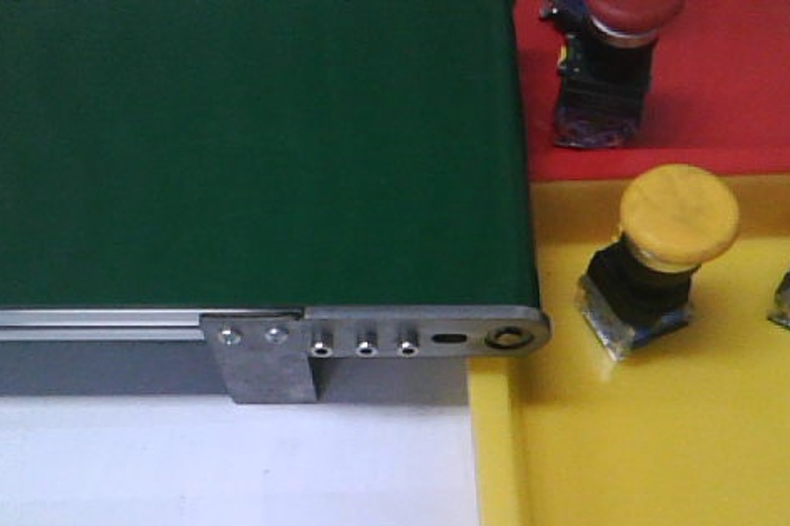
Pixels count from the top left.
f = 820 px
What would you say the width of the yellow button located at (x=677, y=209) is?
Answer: Best guess: 3.8 centimetres.
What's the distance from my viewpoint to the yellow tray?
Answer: I'd say 30.9 centimetres.
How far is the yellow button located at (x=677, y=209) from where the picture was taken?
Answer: That's 27.2 centimetres.
